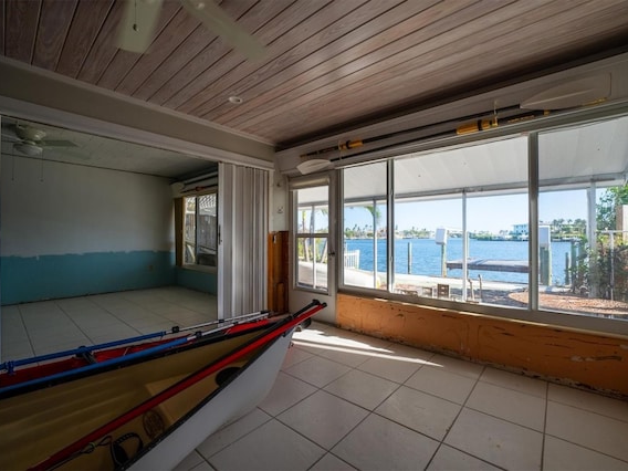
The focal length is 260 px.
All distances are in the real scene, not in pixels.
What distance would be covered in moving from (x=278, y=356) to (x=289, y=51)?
2145 mm

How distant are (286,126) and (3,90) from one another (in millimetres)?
2387

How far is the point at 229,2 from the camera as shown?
157cm

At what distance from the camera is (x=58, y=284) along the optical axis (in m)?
5.33

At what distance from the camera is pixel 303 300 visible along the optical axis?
3946mm

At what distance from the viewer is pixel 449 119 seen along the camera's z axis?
252cm

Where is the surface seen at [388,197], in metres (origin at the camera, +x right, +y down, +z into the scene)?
(0.94, -0.47, 3.23)

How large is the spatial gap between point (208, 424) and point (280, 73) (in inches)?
97.9

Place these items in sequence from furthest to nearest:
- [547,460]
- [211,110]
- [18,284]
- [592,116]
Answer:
[18,284] → [211,110] → [592,116] → [547,460]

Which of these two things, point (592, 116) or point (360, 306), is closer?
point (592, 116)

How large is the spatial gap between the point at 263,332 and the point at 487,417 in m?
1.58

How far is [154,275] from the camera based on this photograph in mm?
6377

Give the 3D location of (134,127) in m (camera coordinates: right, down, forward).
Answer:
(-1.78, -1.07, 2.75)

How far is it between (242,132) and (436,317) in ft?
10.7

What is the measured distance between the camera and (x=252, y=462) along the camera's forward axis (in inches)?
56.0

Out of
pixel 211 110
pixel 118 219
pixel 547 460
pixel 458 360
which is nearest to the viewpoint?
pixel 547 460

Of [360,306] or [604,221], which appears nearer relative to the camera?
[604,221]

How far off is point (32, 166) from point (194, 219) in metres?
2.80

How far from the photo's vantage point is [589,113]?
1937 millimetres

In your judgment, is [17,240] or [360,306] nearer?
[360,306]

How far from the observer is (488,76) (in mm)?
2236

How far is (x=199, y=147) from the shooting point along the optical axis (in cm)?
321

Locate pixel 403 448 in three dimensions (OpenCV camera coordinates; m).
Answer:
(0.51, 1.20, 1.47)
